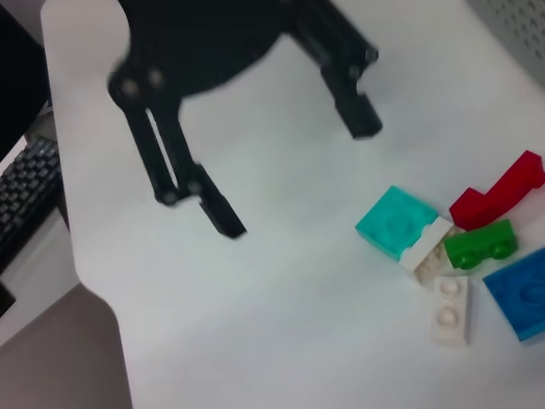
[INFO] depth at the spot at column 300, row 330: 33 centimetres
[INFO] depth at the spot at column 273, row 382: 32 centimetres
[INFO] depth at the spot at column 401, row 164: 36 centimetres
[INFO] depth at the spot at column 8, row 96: 76 centimetres
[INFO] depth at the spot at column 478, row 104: 36 centimetres
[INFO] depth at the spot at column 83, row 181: 50 centimetres
